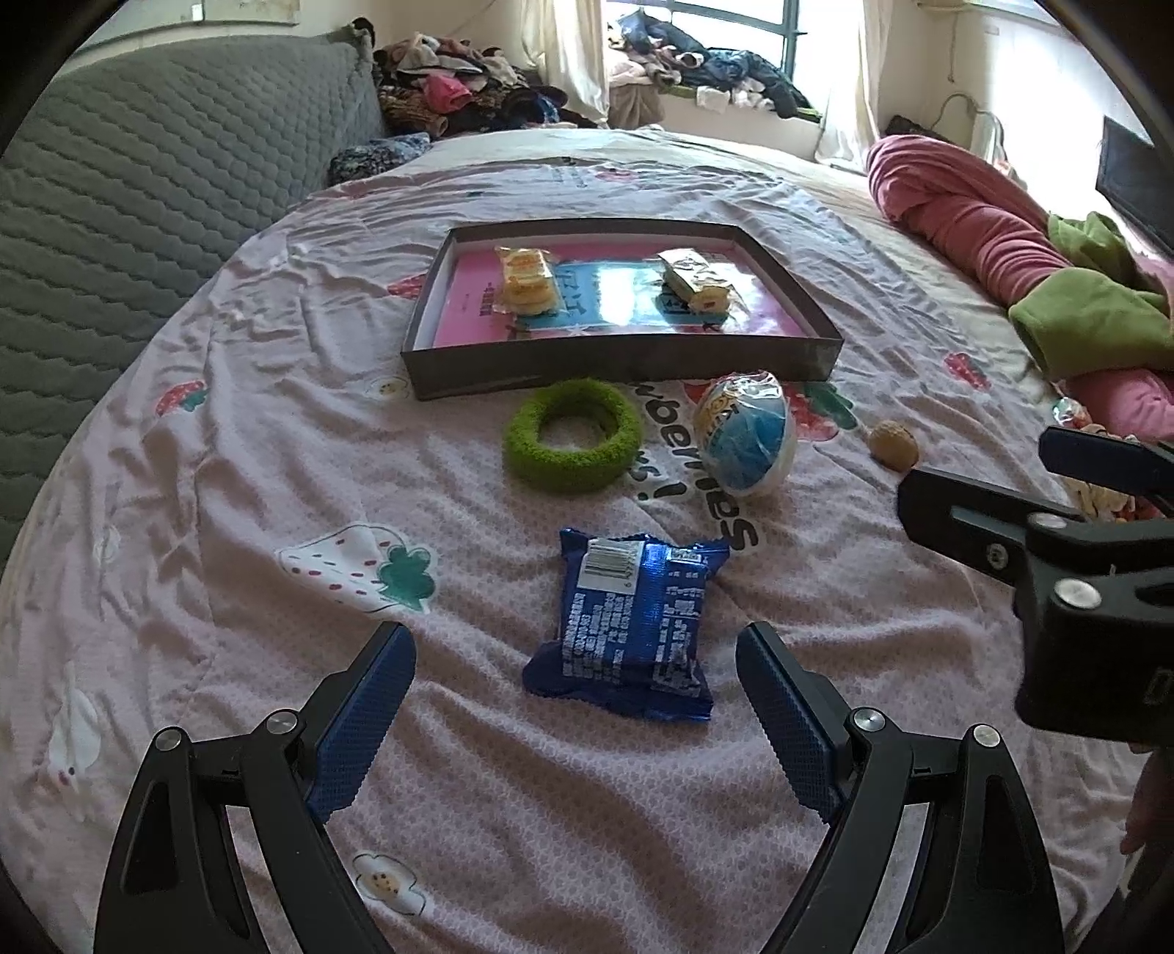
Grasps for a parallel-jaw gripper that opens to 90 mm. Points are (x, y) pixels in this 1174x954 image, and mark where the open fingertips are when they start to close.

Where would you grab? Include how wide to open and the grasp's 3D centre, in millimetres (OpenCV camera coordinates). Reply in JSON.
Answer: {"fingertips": [[528, 616], [737, 614]], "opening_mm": 81, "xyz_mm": [21, 43, 166]}

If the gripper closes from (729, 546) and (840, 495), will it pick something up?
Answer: No

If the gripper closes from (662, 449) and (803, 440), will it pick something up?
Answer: Yes

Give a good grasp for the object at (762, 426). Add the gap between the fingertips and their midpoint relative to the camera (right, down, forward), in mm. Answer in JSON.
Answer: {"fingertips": [[671, 437], [805, 461]], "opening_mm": 69, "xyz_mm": [77, -26, 208]}

